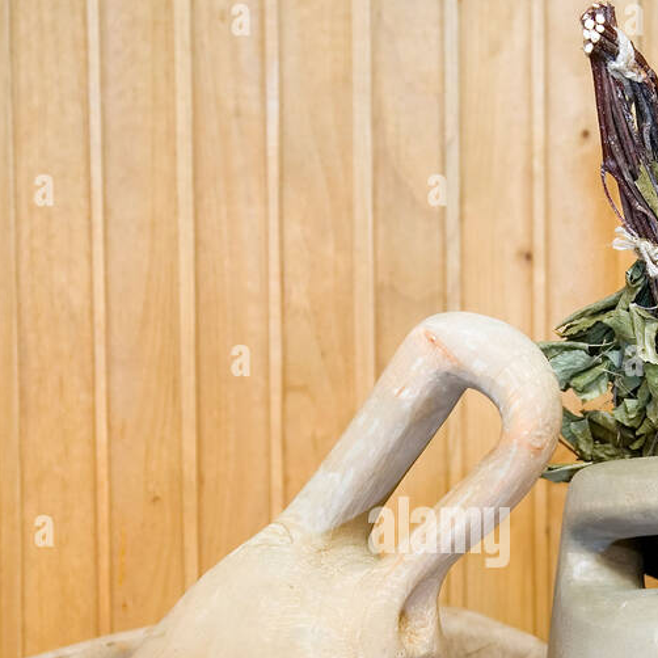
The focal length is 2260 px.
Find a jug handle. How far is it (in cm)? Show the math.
Location: (421, 417)
Endpoints: (332, 530), (526, 340)
Size in pixels = sqrt((526 - 332)^2 + (530 - 340)^2) = 272 px
Physical size ≈ 12.9 cm
Depth = focal length * physical size / size in pixels = 2260 * 12.9 / 272 = 107.2 cm
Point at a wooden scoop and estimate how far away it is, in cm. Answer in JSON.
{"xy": [330, 561], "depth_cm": 108.3}
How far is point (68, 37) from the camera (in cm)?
130.3
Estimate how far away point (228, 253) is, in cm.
131.1
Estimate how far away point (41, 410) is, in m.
1.313
